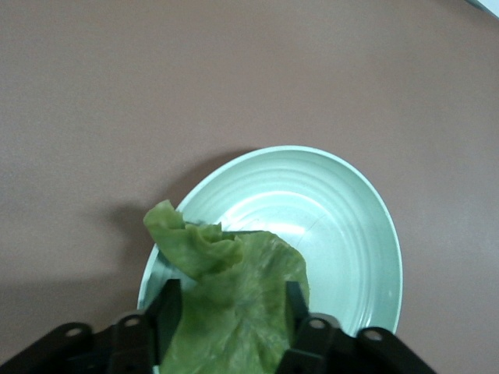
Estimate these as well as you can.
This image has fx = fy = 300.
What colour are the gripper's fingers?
Black

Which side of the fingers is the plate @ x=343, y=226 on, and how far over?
Right by 79 millimetres

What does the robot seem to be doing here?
Handling lettuce at a plate

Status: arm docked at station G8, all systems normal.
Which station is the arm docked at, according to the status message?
Station G8

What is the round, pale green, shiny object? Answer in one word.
Plate

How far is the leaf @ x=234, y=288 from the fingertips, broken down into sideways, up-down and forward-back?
Right by 1 millimetre, up by 8 millimetres and forward by 3 millimetres

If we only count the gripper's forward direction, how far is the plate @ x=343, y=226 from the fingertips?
66 millimetres

